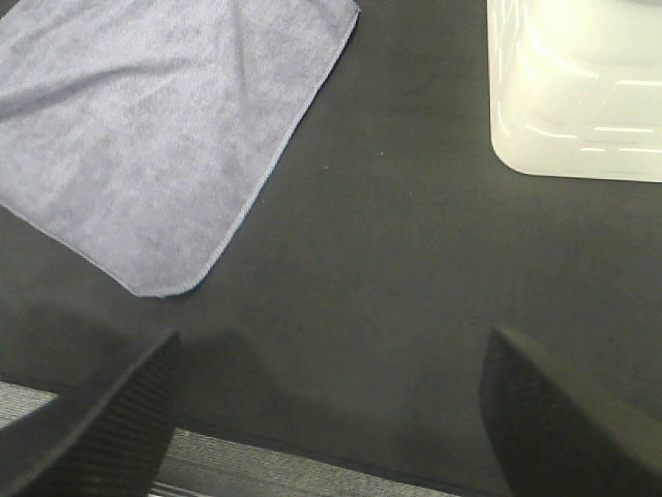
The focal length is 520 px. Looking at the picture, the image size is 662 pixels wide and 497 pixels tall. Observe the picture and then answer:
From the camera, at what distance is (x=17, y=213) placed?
42.8cm

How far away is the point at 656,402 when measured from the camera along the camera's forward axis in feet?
1.144

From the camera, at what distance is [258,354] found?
0.373 m

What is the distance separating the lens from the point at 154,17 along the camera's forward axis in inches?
20.12

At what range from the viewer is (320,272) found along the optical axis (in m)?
0.396

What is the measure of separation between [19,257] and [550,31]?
409 millimetres

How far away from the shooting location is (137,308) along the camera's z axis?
39.1 cm

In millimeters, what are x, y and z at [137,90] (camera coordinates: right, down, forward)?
(-177, -127, 475)

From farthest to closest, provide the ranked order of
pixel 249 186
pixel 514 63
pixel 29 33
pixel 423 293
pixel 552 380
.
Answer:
1. pixel 29 33
2. pixel 249 186
3. pixel 423 293
4. pixel 514 63
5. pixel 552 380

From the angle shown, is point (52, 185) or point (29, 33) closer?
point (52, 185)

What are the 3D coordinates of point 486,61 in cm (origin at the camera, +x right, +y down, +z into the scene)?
(14.1, -15.3, 47.4)

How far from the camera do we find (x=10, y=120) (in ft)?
1.531

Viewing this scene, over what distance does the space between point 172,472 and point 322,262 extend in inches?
6.91

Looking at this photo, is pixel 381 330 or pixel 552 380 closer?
pixel 552 380

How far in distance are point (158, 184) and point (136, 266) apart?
0.238 ft

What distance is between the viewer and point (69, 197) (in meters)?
0.432

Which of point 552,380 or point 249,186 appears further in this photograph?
point 249,186

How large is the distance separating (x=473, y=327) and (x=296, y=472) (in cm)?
15.7

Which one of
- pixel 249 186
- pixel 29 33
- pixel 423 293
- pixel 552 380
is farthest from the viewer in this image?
pixel 29 33

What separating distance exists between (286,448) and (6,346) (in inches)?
8.73

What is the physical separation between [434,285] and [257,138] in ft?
0.643

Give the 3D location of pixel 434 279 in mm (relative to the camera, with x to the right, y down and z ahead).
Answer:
(78, 37, 390)

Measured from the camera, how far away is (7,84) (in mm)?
483
